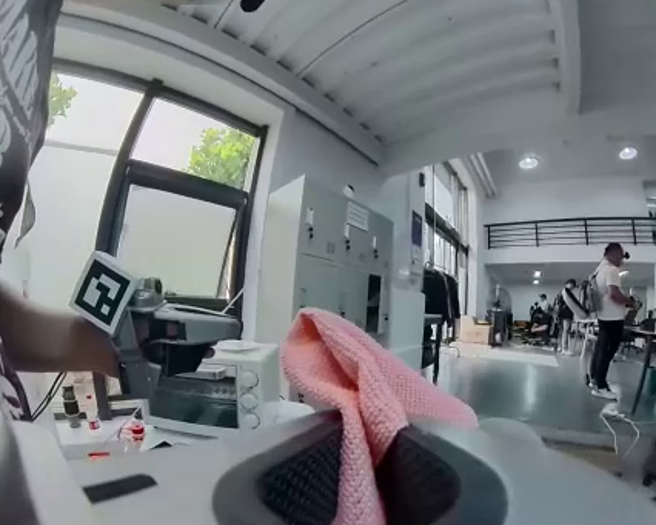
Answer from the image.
What's the length of the vector from the cloth at (364, 413) to the spot at (170, 419)? I need it in m. Digits only.
Answer: 0.80
How far back from the lens is the spot at (381, 142)? I need it in m. Digits only.
Answer: 2.31
What depth does the camera see the spot at (210, 280) at? I need it in m. Digits only.
Answer: 1.60
Estimate depth: the cloth at (364, 413). I need it in m. Digits only.
Answer: 0.09
I'm trying to tell which is farther from the camera, the spot at (314, 154) or the spot at (179, 287).
Answer: spot at (314, 154)
The spot at (370, 153) is how far from the camera? I need it in m. Digits only.
Answer: 2.22
